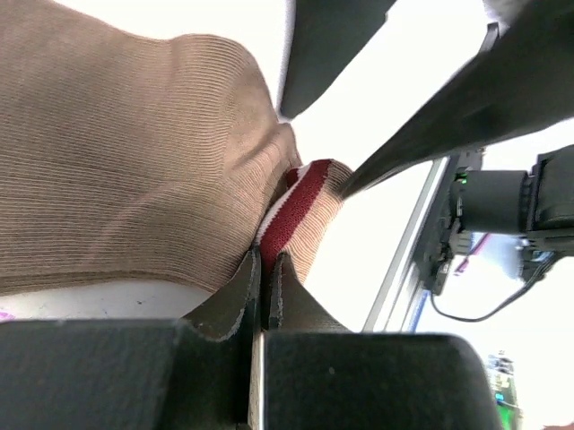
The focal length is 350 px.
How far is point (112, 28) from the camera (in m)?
0.11
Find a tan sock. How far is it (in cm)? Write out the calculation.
Location: (117, 151)
Opposite edges: (150, 39), (150, 279)
Apparent size = 279 - 39 = 240 px
True size ≈ 8.3 cm
Depth = focal length * true size / apparent size = 350 * 8.3 / 240 = 12.1 cm
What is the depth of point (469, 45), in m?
0.40
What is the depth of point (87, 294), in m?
0.11
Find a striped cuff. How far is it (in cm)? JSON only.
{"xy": [292, 210], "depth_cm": 14.5}
